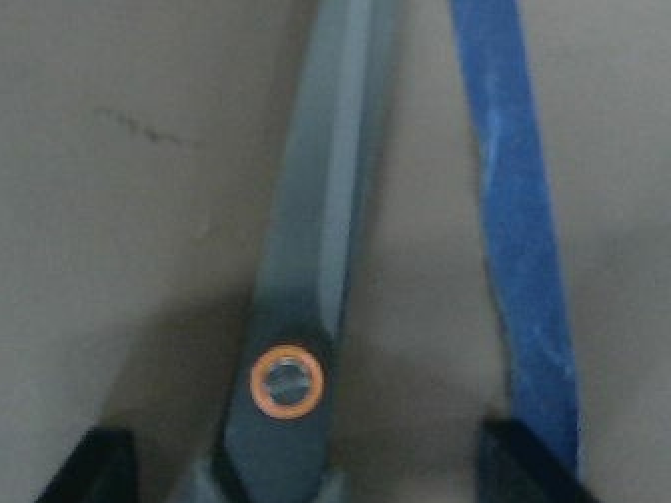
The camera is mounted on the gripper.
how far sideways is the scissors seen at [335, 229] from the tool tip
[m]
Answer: 0.004 meters right
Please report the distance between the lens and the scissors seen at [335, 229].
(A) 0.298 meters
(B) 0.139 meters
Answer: B
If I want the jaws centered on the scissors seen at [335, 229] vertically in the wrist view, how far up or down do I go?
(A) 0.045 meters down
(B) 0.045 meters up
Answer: B
